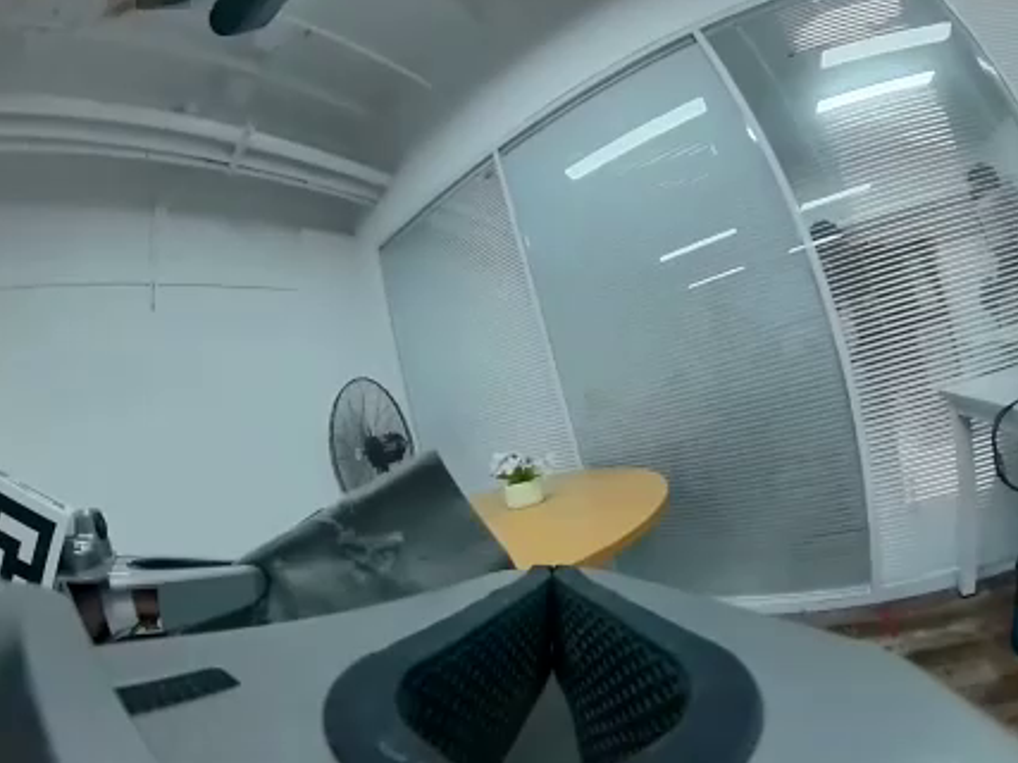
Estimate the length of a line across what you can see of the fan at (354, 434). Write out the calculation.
True size ~ 40.7 cm
Endpoints: (330, 446), (399, 412)
Size in pixels = sqrt((399 - 330)**2 + (446 - 412)**2) = 77 px
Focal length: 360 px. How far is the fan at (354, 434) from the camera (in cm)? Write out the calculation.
Distance from the camera = focal length * true size / size in pixels = 360 * 40.7 / 77 = 190.3 cm
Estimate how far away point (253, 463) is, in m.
1.495
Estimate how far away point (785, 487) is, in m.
1.141
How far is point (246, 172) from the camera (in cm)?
143.7
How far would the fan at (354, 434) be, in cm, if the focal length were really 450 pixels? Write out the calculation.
Distance from the camera = focal length * true size / size in pixels = 450 * 40.7 / 77 = 237.9 cm
